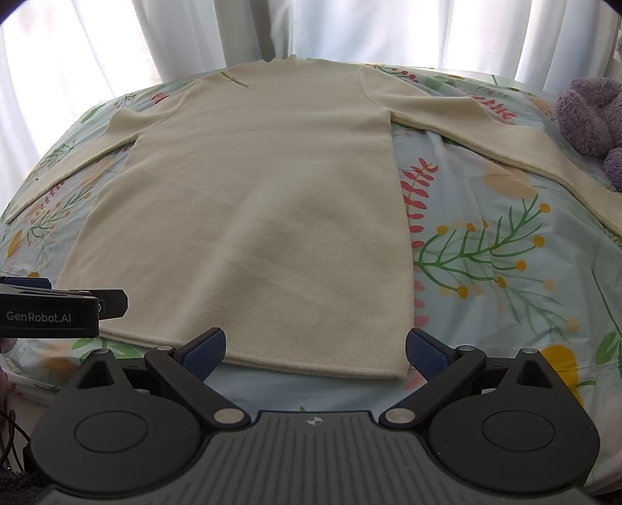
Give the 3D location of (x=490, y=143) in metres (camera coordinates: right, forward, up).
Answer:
(0.223, 0.299, 0.152)

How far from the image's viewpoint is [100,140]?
42.3cm

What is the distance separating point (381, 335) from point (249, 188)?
0.626 ft

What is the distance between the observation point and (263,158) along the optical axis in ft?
1.011

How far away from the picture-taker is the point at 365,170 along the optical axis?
28.4 cm

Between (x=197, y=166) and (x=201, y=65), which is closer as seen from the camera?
(x=197, y=166)

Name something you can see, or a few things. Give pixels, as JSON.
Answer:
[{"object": "purple plush toy", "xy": [591, 116]}]

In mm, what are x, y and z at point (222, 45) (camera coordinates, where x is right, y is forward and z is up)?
(-201, 473, 471)

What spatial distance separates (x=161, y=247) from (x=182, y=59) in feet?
1.787

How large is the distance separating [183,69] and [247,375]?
68.5 centimetres

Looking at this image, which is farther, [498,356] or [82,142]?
[82,142]

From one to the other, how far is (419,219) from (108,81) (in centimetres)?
84.2

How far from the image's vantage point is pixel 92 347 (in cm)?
20.3

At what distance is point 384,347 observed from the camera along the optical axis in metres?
0.189

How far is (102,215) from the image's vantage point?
0.288m

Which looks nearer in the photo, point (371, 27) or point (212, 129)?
point (212, 129)

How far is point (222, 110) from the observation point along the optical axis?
0.389 meters

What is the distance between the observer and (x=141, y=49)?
1.527ft
